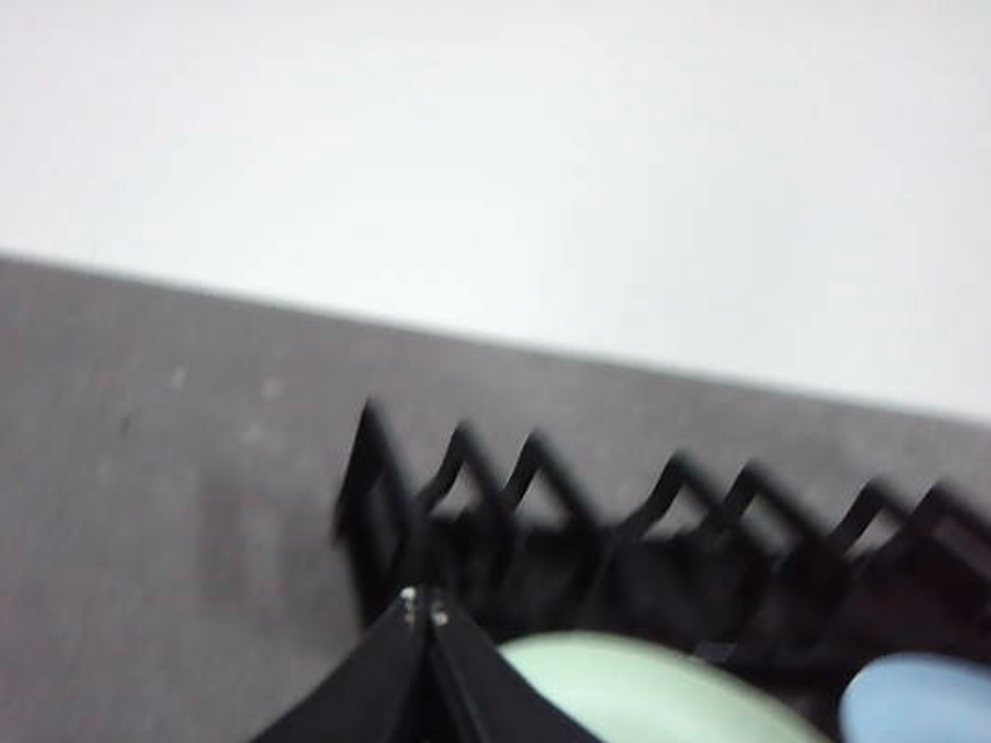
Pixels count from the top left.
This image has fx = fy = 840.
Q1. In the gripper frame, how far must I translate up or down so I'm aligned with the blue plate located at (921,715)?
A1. 20.9 cm down

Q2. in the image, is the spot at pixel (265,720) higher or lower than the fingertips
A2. lower

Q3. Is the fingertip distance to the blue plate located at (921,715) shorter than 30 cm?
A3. no

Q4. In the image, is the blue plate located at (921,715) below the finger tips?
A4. yes

